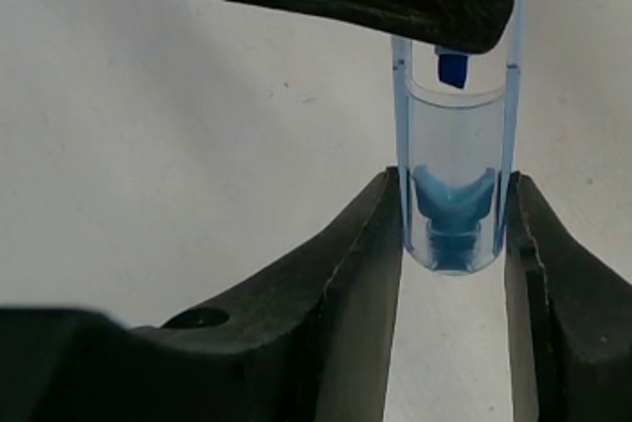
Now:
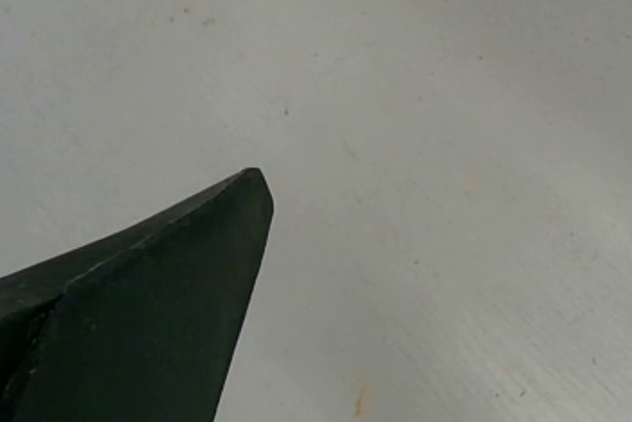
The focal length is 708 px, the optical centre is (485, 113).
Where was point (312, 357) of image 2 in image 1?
out of view
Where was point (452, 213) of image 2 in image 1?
hidden
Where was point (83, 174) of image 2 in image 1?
[177, 264]
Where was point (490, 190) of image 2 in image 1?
hidden
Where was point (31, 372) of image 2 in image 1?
on the gripper
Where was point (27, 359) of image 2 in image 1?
on the gripper
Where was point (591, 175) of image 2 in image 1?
out of view
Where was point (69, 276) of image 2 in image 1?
on the gripper
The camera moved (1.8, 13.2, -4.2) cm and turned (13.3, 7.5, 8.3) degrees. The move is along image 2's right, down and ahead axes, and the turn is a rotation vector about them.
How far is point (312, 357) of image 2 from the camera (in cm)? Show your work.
In image 1: out of view, so can't triangulate
Depth by eye ≈ 28.8 cm
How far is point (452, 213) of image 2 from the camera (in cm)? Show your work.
In image 1: hidden, so can't triangulate
Depth by eye ≈ 32.3 cm
